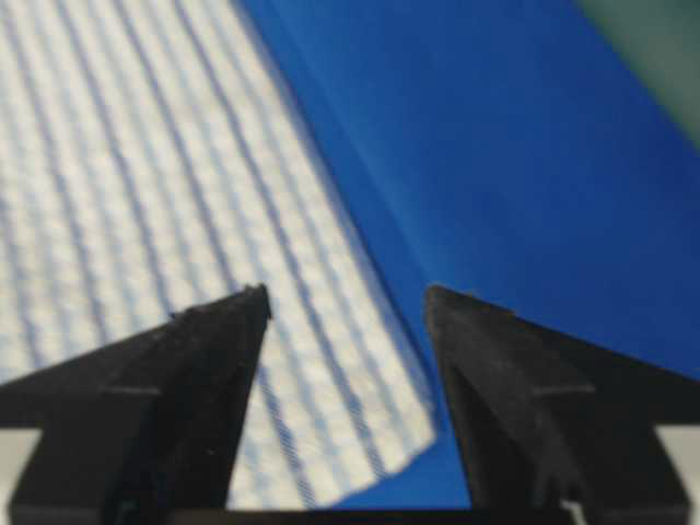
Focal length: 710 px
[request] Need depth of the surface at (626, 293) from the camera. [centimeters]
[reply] Approx. 28.8 cm.
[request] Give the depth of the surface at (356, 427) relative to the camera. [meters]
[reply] Approx. 0.268 m.
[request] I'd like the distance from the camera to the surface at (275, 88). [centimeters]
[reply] Approx. 33.2 cm.
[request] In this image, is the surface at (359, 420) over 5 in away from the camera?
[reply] Yes.
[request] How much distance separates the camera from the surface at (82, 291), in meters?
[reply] Approx. 0.292 m.
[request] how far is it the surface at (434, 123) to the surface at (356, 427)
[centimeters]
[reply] Approx. 14.2 cm.
